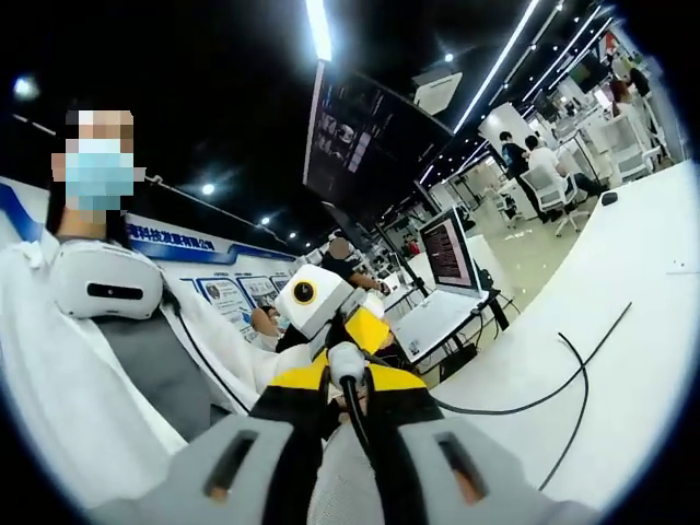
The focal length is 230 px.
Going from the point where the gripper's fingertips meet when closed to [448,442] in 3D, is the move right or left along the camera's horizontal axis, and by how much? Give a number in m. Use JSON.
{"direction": "right", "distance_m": 0.024}

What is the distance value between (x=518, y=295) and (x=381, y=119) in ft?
7.463

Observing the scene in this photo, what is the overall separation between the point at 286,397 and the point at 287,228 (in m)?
4.636

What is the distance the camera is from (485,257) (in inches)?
70.22

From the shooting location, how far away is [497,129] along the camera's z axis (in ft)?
13.936

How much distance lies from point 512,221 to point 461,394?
14.932 ft

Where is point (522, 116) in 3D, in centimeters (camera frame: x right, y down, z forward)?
(445.1, -383.8, 376.3)

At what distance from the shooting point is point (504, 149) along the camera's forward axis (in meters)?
2.594

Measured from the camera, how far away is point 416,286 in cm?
144.3

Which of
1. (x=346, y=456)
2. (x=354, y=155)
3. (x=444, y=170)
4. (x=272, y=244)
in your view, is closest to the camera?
(x=346, y=456)

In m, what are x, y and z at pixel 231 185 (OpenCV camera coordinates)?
(-1.512, -1.013, 2.547)

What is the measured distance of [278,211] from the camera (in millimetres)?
3823

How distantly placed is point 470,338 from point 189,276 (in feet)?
8.566

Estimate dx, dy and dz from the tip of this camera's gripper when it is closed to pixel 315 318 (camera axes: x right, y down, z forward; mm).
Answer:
(-42, -3, 121)

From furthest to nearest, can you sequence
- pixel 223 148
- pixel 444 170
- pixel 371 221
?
1. pixel 444 170
2. pixel 223 148
3. pixel 371 221

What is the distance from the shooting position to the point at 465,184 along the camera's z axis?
477.9 centimetres

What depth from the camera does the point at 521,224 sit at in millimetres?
3524

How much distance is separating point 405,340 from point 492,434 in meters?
0.394

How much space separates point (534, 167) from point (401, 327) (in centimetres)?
253.1

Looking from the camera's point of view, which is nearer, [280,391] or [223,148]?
[280,391]

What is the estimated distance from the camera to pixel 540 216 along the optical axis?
265.3cm

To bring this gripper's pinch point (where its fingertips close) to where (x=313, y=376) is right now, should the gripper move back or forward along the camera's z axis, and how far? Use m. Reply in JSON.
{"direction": "back", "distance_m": 0.033}

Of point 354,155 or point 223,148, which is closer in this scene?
point 354,155

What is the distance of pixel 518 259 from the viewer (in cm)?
253.7

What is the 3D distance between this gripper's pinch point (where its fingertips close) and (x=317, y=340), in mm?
117

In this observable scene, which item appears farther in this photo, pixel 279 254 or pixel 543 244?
pixel 279 254

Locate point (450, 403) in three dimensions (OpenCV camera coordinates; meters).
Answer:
(0.242, 0.335, 0.449)
